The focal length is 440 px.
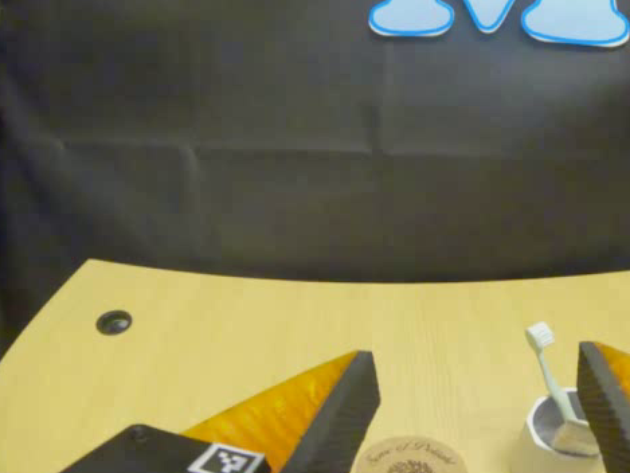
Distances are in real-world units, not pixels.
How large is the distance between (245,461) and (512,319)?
53.4 cm

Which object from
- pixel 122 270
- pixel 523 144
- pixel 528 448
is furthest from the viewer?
pixel 122 270

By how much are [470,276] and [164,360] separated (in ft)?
1.683

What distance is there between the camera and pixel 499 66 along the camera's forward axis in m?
0.509

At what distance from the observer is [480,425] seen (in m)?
0.387

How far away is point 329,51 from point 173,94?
0.256 m

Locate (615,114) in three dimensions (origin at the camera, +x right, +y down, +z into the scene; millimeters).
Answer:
(450, -207, 509)

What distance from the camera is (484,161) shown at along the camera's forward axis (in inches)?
23.12

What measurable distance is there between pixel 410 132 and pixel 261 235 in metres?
0.309

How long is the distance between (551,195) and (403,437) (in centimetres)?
47.5

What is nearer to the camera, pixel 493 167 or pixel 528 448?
pixel 528 448

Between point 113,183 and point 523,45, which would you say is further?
point 113,183

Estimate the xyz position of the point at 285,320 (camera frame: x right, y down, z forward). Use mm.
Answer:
(-45, 127, 577)

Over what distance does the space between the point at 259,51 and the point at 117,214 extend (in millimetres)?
421

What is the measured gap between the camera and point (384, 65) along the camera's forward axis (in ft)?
1.773

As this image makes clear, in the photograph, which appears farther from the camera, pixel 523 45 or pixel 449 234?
pixel 449 234

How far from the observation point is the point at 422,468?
0.353 metres

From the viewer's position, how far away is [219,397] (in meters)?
0.459

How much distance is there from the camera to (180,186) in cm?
69.1

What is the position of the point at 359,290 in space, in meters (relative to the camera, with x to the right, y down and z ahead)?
(0.062, 0.090, 0.626)

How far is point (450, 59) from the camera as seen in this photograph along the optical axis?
1.700ft

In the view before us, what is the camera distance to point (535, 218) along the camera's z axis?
2.050 ft

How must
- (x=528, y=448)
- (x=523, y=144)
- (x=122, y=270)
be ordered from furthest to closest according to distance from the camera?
1. (x=122, y=270)
2. (x=523, y=144)
3. (x=528, y=448)
